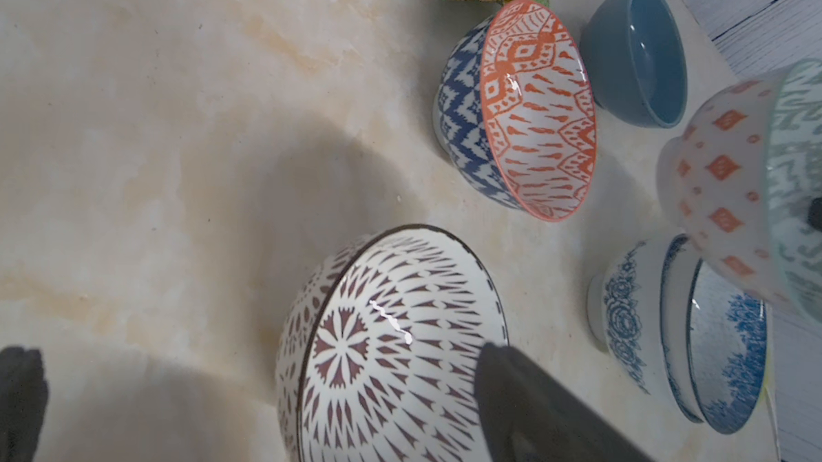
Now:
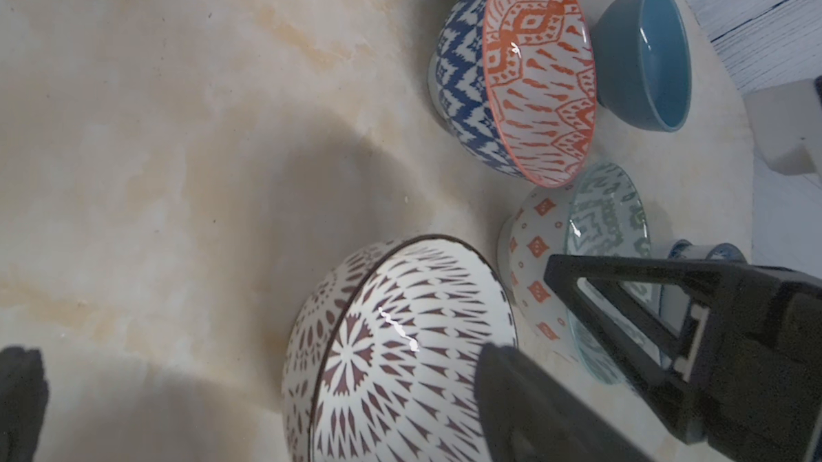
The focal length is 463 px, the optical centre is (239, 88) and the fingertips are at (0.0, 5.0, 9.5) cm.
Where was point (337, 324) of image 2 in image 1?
[322, 309]
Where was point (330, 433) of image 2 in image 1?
[327, 424]
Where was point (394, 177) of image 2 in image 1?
[385, 177]
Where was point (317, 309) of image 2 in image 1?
[305, 298]
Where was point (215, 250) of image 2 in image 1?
[210, 247]
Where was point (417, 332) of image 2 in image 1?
[411, 326]
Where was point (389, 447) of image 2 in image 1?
[386, 439]
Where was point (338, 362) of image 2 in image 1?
[333, 355]
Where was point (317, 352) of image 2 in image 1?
[303, 335]
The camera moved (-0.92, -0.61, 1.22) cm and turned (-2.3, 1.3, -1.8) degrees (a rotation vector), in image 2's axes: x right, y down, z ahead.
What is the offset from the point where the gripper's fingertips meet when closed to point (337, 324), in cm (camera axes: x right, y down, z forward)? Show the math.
Match in image 1: (322, 309)
Lens distortion: small
Without the rotation = (322, 309) rotated by (2.3, -1.3, 1.8) degrees = (303, 288)
Disparity in y = 288 − 324 = -36 px
Pixels from centre = 288 − 88 = 200 px
Depth = (focal length × move down − pixels from centre × move ahead) ÷ disparity = (463 × (-0.61) − 200 × 1.22) ÷ (-36) = (-282.43 − 244) ÷ (-36) = -526.43 ÷ (-36) = 14.6 cm
Right of the camera ≈ 3.1 cm
Down from the camera ≈ 6.9 cm
Offset = (right, down, depth) − fingertips = (3.1, 6.9, 14.6) − (0.0, 5.0, 9.5) = (3.1, 1.9, 5.1) cm
If I closed now, would that point be between the fingertips? no
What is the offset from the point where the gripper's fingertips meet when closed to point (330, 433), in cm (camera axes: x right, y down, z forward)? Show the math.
Match in image 1: (327, 424)
Lens distortion: small
Without the rotation = (327, 424) rotated by (2.3, -1.3, 1.8) degrees = (304, 398)
Disparity in y = 398 − 433 = -35 px
Pixels from centre = 398 − 88 = 310 px
Depth = (focal length × move down − pixels from centre × move ahead) ÷ disparity = (463 × (-0.61) − 310 × 1.22) ÷ (-35) = (-282.43 − 378.2) ÷ (-35) = -660.63 ÷ (-35) = 18.9 cm
Right of the camera ≈ 3.7 cm
Down from the camera ≈ 13.2 cm
Offset = (right, down, depth) − fingertips = (3.7, 13.2, 18.9) − (0.0, 5.0, 9.5) = (3.7, 8.2, 9.4) cm
If I closed now, would that point be between the fingertips? no
